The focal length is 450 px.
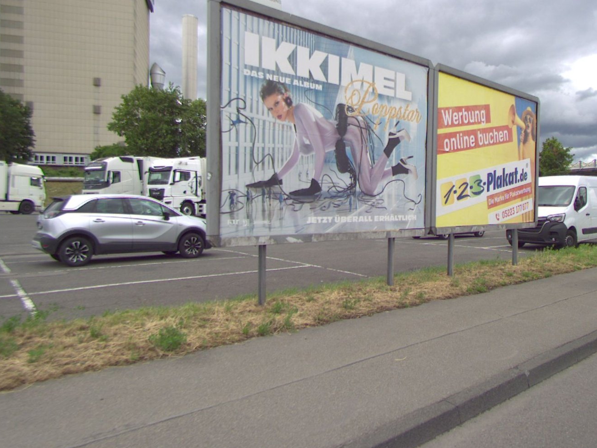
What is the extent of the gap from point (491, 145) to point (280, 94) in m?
4.76

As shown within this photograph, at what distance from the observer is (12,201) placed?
37.9 meters

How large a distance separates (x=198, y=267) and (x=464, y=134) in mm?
6132

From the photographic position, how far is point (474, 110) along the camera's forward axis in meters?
7.90

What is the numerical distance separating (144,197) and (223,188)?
6.90 metres

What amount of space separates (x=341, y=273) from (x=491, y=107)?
4286 mm

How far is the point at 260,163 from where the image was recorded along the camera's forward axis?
546cm

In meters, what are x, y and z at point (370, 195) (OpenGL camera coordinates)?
(1.05, 0.41, -6.50)

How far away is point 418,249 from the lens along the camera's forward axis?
44.3 feet

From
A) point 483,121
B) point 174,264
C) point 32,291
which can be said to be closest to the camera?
point 32,291

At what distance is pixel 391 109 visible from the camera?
262 inches

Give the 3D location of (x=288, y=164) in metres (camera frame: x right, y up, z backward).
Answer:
(-0.11, 0.72, -5.69)

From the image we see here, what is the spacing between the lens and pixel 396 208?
22.5 feet

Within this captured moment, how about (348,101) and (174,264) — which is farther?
(174,264)

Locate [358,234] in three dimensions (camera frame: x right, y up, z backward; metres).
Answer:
(0.86, -0.14, -6.40)

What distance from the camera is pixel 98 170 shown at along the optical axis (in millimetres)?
31346

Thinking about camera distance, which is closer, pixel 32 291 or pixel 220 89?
pixel 220 89

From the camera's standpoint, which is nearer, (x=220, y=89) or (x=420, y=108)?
(x=220, y=89)

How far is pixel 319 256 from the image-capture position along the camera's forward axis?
39.6ft

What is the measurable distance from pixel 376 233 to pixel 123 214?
6.84 m

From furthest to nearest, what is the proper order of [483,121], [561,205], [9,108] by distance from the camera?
[9,108], [561,205], [483,121]

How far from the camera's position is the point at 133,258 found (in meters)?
11.8

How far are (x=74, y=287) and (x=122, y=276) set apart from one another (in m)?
0.99
